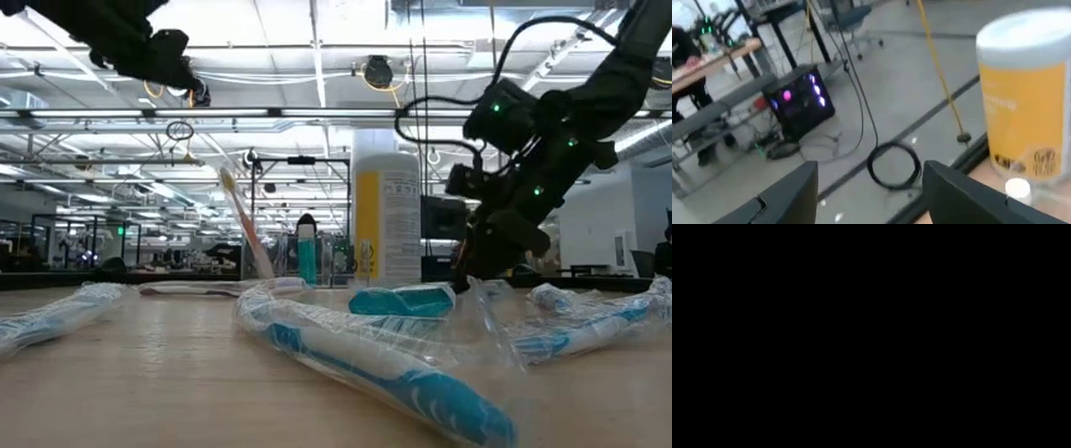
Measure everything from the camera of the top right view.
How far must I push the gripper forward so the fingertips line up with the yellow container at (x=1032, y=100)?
21.9 cm
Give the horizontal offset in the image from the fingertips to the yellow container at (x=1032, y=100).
20.5 cm to the right
